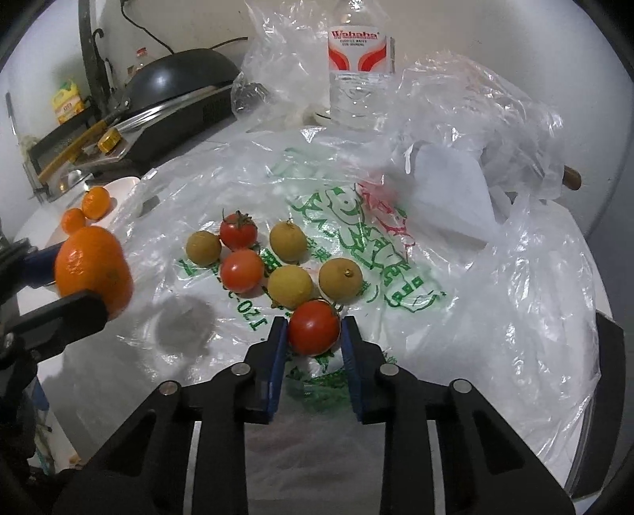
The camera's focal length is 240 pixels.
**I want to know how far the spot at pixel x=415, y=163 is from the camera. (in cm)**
12.1 cm

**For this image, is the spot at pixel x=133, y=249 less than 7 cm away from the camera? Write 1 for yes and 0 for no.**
0

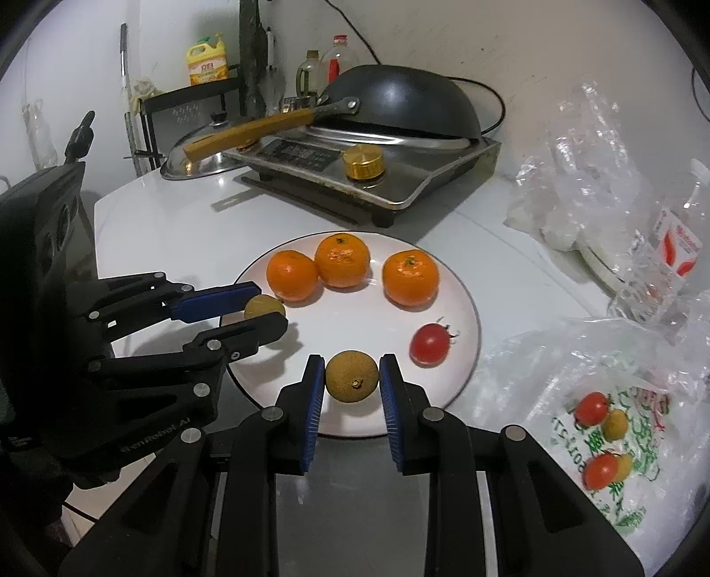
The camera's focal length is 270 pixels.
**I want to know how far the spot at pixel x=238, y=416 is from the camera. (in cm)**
14.8 cm

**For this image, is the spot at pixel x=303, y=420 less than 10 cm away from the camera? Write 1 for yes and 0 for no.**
1

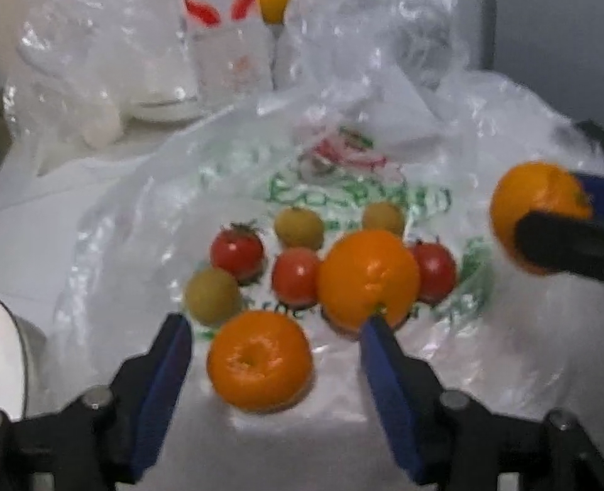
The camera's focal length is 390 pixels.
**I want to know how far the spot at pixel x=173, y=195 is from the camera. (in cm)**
19.2 cm

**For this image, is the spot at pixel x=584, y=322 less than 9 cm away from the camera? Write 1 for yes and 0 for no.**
0

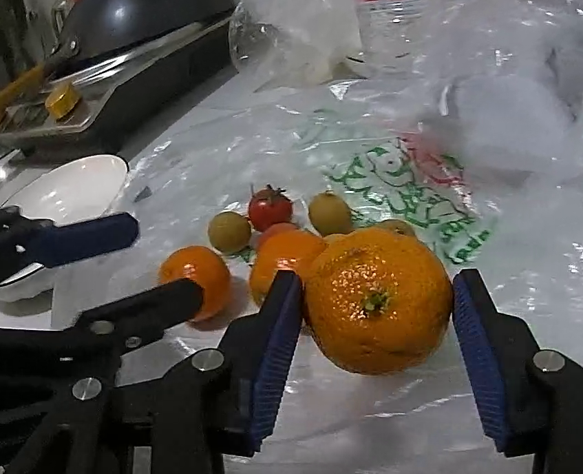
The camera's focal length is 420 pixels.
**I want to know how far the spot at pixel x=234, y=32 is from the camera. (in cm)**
43.0 cm

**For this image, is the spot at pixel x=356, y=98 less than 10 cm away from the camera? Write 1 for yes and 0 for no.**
0

